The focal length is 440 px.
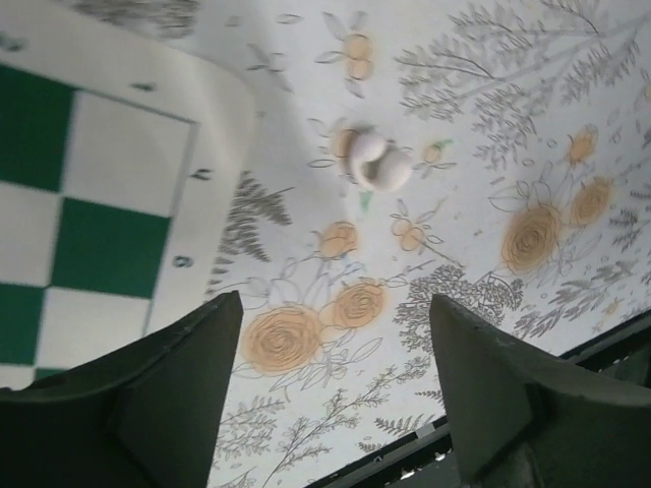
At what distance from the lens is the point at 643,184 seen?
252 mm

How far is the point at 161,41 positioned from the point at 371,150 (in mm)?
85

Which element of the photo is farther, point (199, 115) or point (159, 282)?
point (159, 282)

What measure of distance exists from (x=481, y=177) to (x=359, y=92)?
78 mm

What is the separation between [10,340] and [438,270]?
0.625 feet

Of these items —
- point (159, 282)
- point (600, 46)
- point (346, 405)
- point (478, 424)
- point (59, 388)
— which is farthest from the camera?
point (346, 405)

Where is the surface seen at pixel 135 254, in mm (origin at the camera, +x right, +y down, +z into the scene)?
(-73, 4, 171)

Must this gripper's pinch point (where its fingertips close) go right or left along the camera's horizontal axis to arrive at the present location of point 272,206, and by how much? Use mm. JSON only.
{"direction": "left", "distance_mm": 25}

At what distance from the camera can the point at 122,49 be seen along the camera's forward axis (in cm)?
14.2

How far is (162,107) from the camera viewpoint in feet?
0.50

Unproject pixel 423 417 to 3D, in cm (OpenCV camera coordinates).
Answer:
(6.3, 11.1, 27.6)

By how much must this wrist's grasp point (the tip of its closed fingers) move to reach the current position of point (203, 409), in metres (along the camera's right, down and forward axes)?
(-0.033, 0.021, -0.040)

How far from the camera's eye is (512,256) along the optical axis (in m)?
0.24

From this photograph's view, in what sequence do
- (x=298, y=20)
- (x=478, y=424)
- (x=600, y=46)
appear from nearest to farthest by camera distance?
(x=478, y=424) → (x=298, y=20) → (x=600, y=46)

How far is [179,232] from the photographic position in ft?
0.57

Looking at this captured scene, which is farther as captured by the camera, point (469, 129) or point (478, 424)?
point (469, 129)

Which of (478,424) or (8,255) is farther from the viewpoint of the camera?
(8,255)

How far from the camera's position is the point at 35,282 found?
0.536 ft

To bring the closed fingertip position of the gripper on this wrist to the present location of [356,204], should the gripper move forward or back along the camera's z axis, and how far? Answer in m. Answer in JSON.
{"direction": "forward", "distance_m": 0.046}

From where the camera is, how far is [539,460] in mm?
66

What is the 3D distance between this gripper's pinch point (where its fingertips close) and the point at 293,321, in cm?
6.6

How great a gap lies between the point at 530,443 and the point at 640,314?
315 mm

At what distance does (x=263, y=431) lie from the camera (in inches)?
9.26

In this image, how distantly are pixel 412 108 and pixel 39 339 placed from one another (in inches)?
6.95

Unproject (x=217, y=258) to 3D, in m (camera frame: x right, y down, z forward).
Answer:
(-0.045, 0.006, 0.184)

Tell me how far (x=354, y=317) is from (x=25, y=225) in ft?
0.47

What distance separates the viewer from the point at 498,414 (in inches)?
3.27
